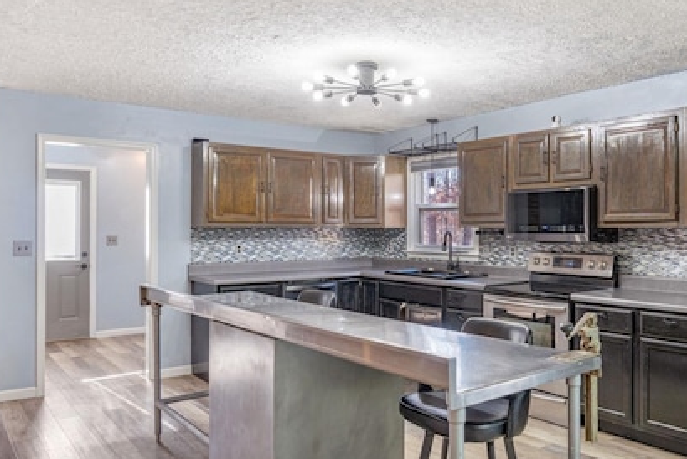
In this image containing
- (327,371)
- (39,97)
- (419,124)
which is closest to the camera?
(327,371)

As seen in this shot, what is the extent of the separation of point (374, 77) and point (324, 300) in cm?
154

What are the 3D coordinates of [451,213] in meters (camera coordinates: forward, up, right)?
(5.79, 0.16, 1.10)

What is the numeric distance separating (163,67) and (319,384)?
8.30ft

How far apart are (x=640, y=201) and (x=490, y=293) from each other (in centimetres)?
128

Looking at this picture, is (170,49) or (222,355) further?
(170,49)

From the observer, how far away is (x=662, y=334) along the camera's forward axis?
11.1 feet

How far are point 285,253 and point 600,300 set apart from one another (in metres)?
3.39

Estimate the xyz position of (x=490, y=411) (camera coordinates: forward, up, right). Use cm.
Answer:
(222, -71, 57)

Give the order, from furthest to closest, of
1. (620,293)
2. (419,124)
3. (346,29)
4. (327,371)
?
(419,124)
(620,293)
(346,29)
(327,371)

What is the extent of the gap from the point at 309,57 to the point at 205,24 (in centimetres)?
77

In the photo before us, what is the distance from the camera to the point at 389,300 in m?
5.48

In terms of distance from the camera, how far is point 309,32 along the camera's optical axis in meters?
3.27

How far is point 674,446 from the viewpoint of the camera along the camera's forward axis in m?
3.37

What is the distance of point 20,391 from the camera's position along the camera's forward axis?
482 cm

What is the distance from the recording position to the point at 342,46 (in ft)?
11.4

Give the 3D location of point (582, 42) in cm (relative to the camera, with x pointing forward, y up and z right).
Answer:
(332, 110, 140)

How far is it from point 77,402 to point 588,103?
184 inches

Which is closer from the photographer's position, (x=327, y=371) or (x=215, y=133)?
(x=327, y=371)

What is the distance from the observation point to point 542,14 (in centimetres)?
290

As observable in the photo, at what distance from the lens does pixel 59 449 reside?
3722mm

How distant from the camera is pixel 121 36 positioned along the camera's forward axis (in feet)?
11.1

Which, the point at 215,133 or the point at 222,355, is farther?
the point at 215,133
